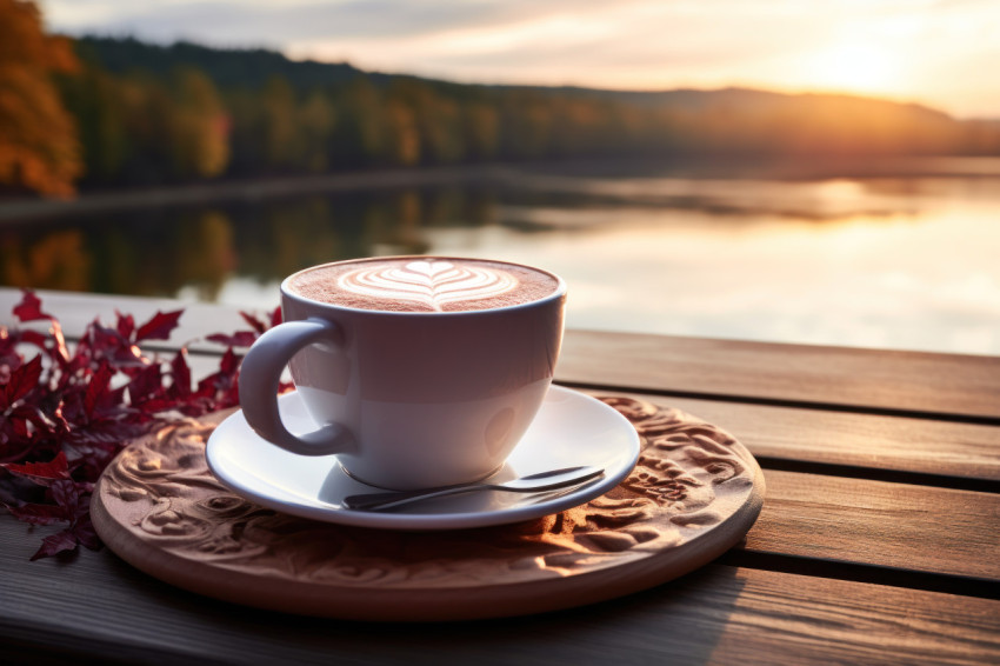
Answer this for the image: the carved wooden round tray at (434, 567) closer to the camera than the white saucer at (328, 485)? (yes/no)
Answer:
yes
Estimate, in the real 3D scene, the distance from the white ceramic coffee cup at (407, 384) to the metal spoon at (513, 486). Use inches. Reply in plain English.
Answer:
The white ceramic coffee cup at (407, 384) and the metal spoon at (513, 486) sit about 2 inches from each other.
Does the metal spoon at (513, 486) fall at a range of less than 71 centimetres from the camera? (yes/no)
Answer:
yes
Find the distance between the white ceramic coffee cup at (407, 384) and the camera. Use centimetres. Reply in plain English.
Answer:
From where the picture was taken, the white ceramic coffee cup at (407, 384) is about 42 centimetres away.
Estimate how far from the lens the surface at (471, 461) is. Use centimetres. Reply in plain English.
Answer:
The surface at (471, 461) is at a depth of 45 centimetres.
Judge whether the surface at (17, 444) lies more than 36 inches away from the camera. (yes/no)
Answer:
no
